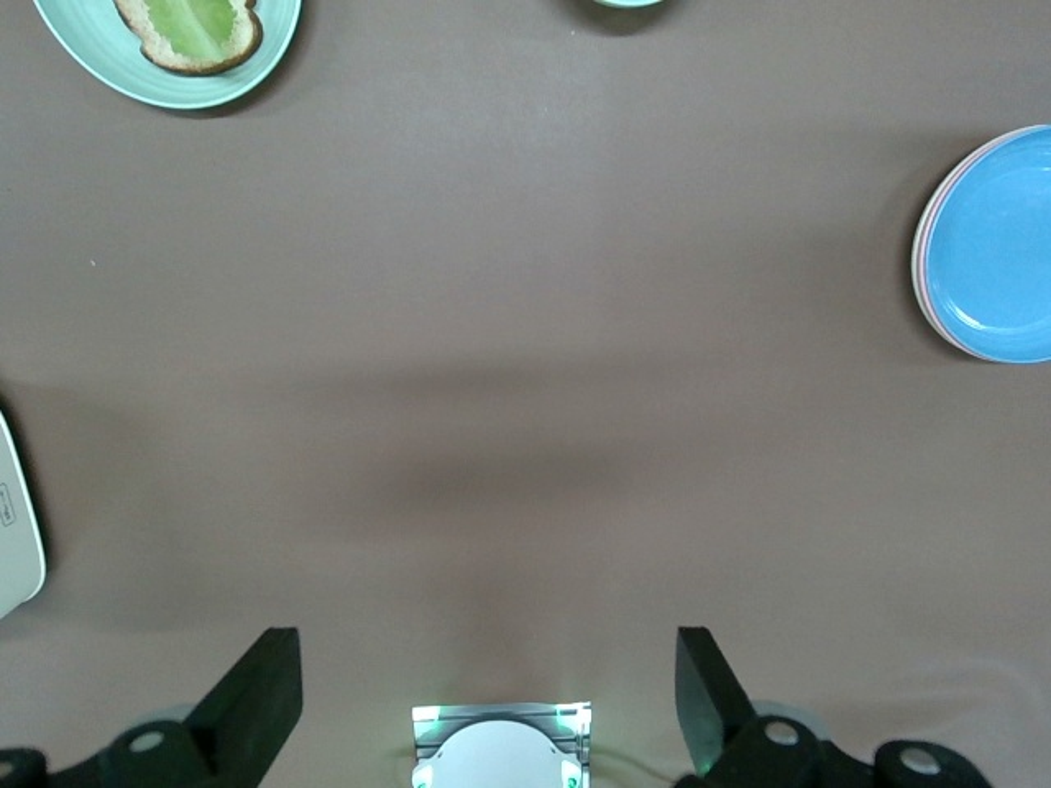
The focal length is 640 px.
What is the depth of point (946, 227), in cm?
55.5
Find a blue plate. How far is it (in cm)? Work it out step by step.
Pixel: (1000, 268)
Edge pixels: (980, 148), (980, 358)
Apparent size = 358 - 148 = 210 px
Physical size ≈ 18.3 cm
Distance from the camera = focal length * physical size / apparent size = 640 * 18.3 / 210 = 55.8 cm
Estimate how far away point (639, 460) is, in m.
0.613
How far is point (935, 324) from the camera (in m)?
0.572
